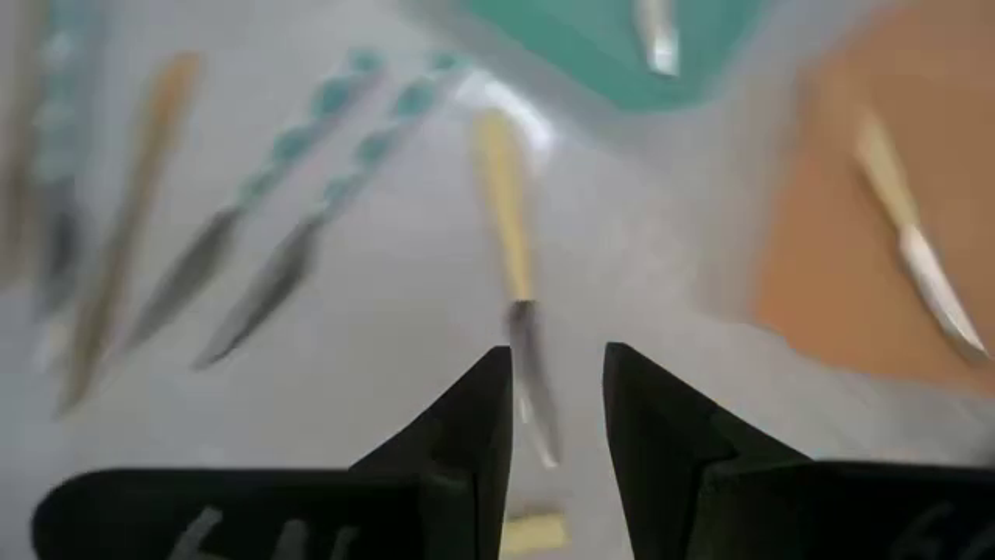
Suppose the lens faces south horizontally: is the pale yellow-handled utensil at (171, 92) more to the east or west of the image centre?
East
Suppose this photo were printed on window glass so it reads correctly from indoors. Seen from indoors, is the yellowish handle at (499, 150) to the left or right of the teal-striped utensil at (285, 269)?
Right
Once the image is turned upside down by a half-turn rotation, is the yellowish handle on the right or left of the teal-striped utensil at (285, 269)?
Left
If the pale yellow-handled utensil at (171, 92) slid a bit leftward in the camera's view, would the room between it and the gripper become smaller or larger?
Larger
